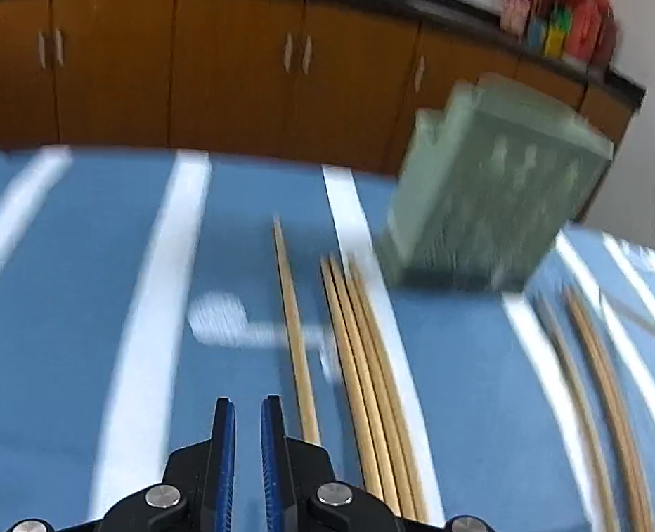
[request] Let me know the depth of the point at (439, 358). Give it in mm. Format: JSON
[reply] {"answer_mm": 261}
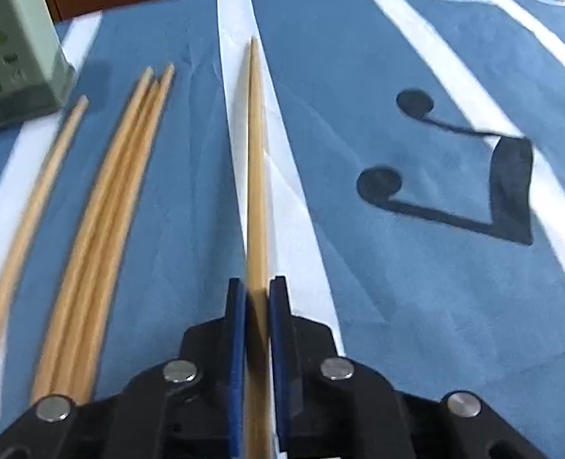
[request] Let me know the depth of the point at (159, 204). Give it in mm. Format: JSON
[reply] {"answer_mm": 176}
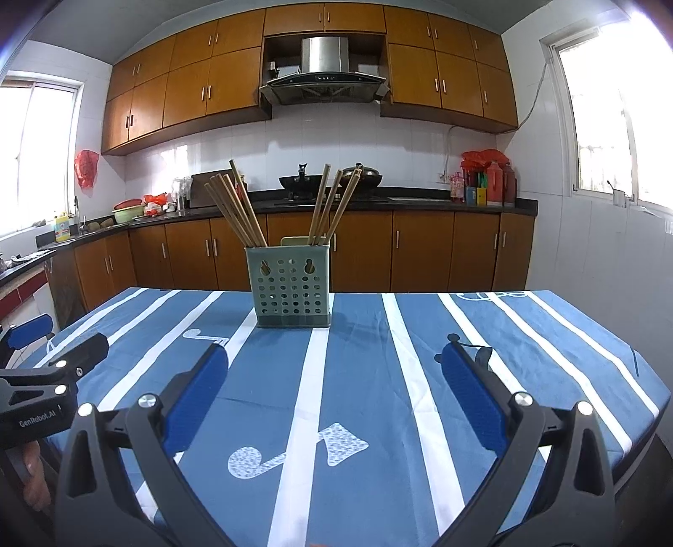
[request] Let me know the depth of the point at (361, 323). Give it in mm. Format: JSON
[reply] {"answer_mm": 449}
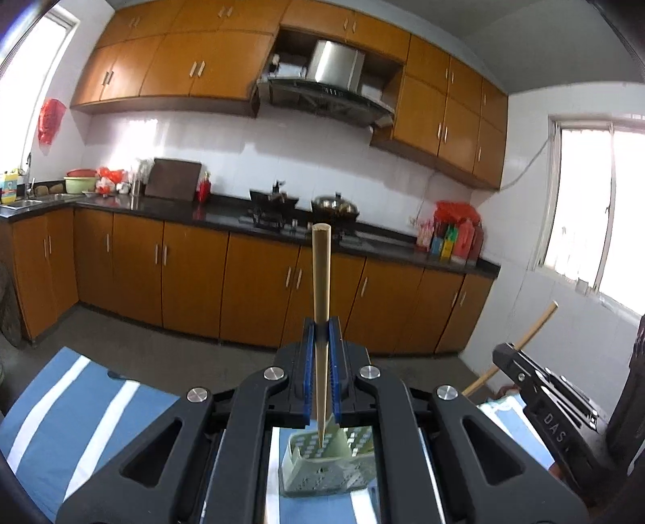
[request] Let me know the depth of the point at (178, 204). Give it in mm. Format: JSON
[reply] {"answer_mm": 1419}
